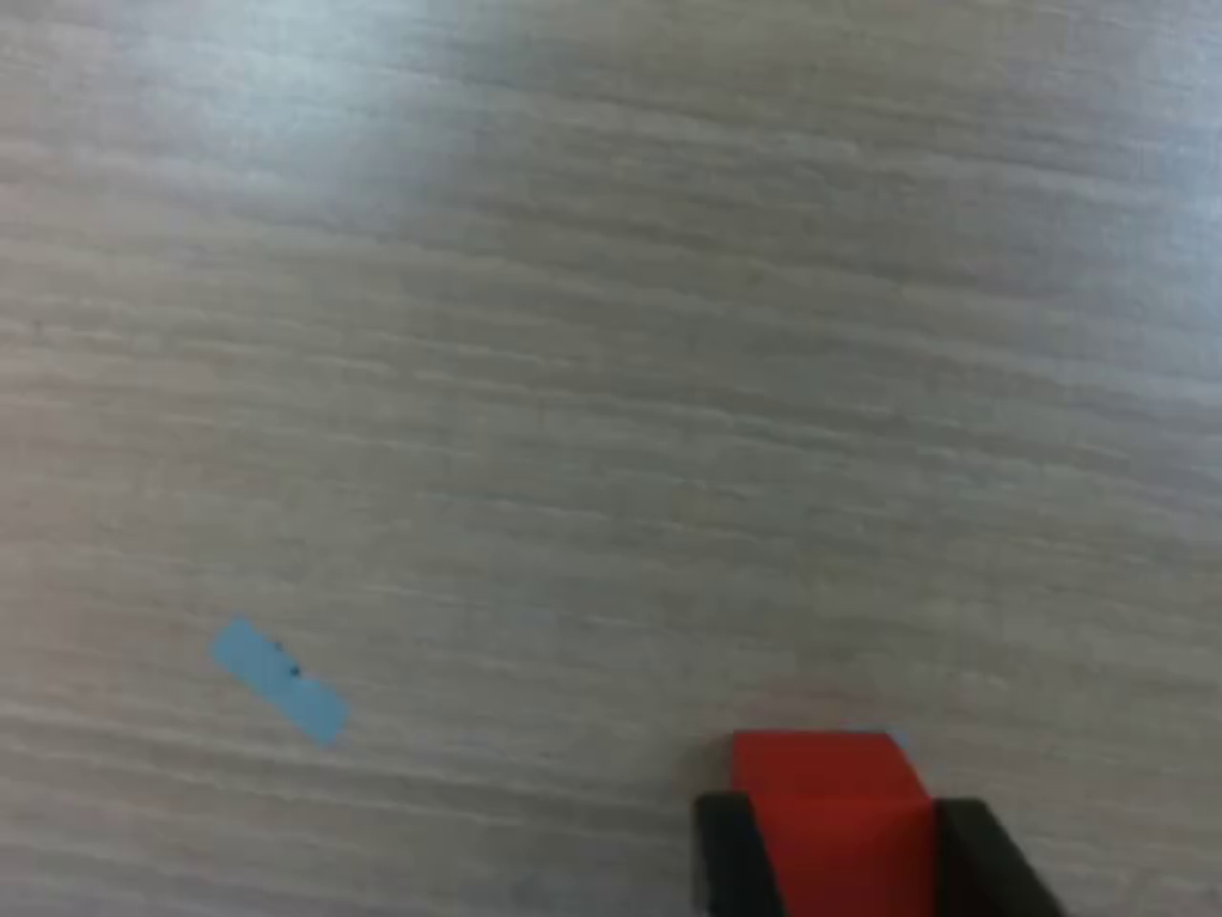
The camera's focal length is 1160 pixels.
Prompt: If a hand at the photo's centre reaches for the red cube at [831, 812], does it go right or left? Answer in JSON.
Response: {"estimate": "right"}

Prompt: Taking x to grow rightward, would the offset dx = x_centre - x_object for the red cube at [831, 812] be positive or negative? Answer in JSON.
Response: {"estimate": "negative"}

